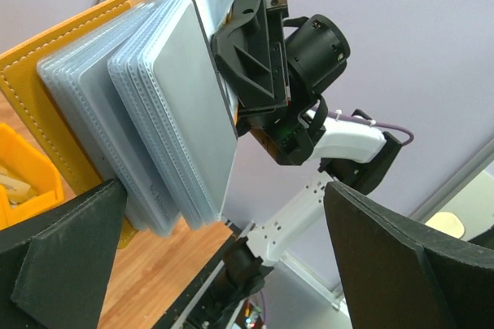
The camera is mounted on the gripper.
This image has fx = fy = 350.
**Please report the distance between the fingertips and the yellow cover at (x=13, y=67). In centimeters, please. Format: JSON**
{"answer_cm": 8.7}

